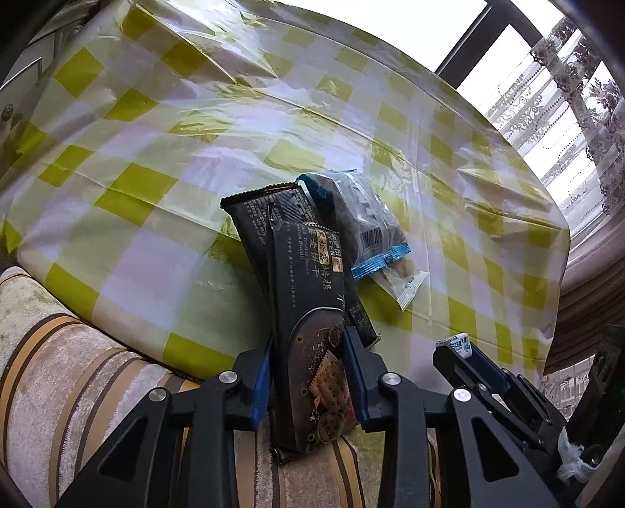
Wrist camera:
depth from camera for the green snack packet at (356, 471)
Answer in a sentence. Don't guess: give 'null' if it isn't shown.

null

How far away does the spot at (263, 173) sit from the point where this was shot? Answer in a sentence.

It's 206 mm away.

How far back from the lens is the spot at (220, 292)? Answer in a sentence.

It's about 146 mm away.

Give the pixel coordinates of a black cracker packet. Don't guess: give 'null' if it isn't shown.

(309, 313)

